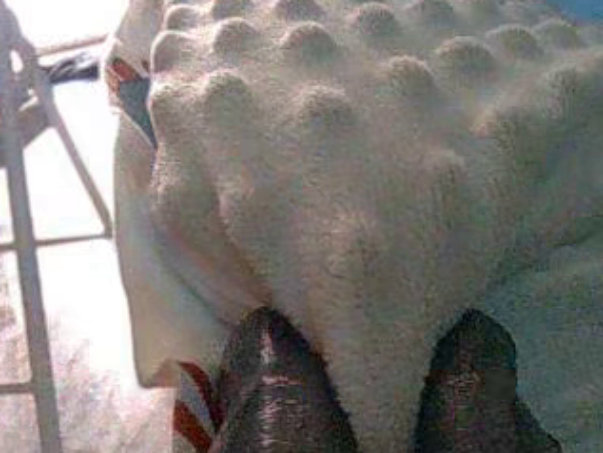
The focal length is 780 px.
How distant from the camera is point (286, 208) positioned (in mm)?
85

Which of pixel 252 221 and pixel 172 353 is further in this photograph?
pixel 172 353

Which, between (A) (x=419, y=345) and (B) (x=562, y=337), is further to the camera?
(B) (x=562, y=337)

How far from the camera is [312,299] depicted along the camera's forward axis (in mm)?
77

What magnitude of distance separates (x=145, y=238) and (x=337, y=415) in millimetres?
54

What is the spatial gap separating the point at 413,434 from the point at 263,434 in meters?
0.015

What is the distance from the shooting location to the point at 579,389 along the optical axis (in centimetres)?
10.1

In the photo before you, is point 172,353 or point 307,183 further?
point 172,353

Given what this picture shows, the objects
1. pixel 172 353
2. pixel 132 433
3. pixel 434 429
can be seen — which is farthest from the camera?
pixel 132 433

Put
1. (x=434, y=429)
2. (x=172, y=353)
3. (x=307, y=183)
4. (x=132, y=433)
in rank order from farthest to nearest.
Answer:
(x=132, y=433) → (x=172, y=353) → (x=307, y=183) → (x=434, y=429)

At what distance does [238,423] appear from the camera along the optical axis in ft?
0.219

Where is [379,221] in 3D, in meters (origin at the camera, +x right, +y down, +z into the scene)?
(0.008, 0.000, 0.082)

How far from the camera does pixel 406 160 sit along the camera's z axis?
9.1 centimetres

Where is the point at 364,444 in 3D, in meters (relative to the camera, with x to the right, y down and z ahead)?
(0.006, 0.020, 0.069)

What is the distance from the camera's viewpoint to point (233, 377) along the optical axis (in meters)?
0.075

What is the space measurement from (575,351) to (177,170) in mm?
59

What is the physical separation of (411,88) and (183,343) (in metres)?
0.046

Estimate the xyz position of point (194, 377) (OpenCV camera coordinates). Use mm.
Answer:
(-14, 21, 104)

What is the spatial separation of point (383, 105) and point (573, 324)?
4.0 centimetres

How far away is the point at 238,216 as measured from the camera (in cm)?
8.7

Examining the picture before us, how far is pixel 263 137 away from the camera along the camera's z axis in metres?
0.095

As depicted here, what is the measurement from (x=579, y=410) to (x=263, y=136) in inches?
2.11

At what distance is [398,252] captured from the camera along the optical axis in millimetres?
80
